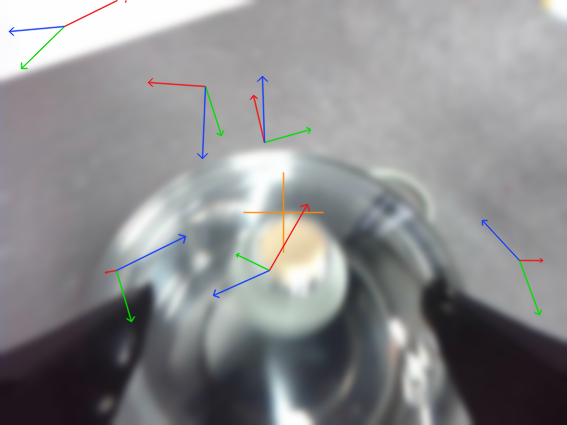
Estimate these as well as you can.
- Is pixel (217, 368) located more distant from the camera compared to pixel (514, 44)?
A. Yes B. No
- B.
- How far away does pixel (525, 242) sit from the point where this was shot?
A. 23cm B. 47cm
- B.
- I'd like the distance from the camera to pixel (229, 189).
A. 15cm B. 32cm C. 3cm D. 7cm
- B.
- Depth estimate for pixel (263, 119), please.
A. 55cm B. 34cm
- A.
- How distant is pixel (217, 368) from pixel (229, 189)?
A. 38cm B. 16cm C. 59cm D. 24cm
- B.
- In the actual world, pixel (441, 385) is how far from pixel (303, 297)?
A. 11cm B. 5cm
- A.
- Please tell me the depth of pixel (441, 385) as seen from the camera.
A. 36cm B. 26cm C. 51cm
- B.
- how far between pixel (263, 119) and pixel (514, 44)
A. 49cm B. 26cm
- A.
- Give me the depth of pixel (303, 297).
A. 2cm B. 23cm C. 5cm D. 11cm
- B.
